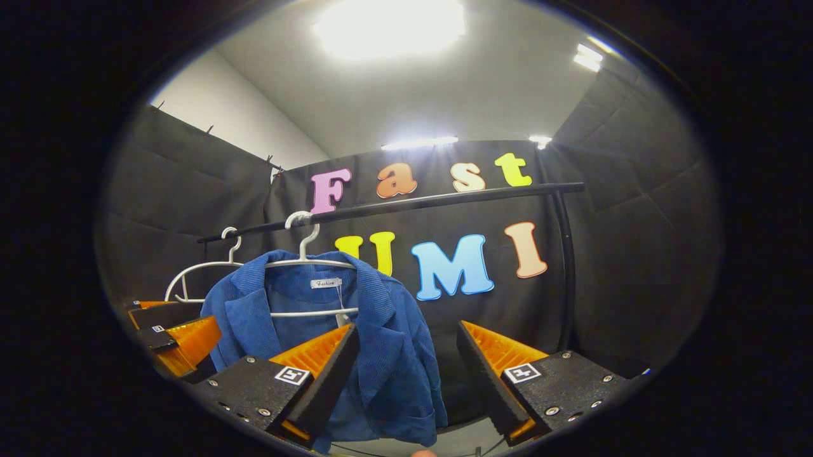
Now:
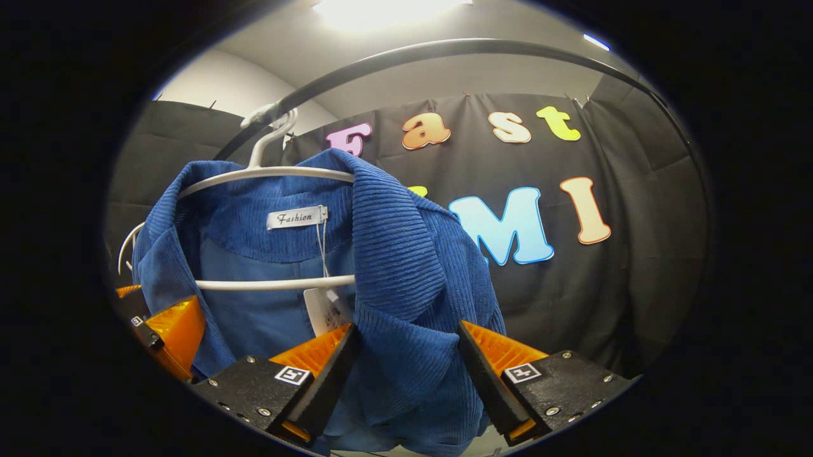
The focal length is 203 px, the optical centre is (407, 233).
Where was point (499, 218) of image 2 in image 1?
[450, 260]
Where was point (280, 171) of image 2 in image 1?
[317, 262]
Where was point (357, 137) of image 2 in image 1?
[338, 182]
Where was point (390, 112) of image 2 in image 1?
[368, 158]
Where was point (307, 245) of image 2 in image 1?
[332, 295]
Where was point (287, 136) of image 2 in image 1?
[277, 170]
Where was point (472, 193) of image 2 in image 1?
[430, 239]
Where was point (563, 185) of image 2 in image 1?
[507, 230]
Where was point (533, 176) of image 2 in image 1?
[481, 224]
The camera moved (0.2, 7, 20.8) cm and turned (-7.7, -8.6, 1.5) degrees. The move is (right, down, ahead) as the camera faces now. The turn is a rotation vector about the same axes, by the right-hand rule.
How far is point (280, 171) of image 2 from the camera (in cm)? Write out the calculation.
Same point in image 1: (317, 262)
Lens distortion: too large to triangulate
Depth by eye ~ 13.3 cm
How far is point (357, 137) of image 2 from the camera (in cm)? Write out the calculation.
Same point in image 1: (338, 182)
Lens distortion: too large to triangulate
Depth by eye ~ 95.3 cm
